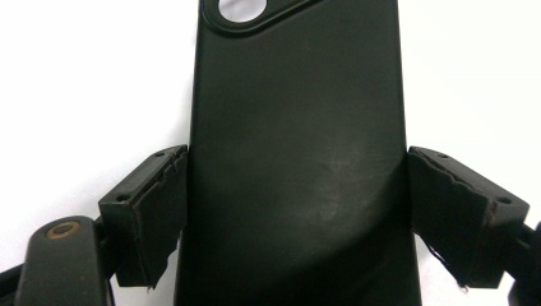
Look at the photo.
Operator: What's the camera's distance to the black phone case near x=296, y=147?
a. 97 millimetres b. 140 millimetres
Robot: a.
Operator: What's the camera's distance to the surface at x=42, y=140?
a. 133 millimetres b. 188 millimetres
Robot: a.
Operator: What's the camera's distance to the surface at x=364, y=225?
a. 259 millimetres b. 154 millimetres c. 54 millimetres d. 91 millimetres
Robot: d.
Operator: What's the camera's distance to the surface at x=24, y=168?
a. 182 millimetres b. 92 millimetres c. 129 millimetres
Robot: c.
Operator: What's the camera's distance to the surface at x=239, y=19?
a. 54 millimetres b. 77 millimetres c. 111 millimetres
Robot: c.
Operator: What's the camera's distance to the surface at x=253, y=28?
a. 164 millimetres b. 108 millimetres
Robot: b.
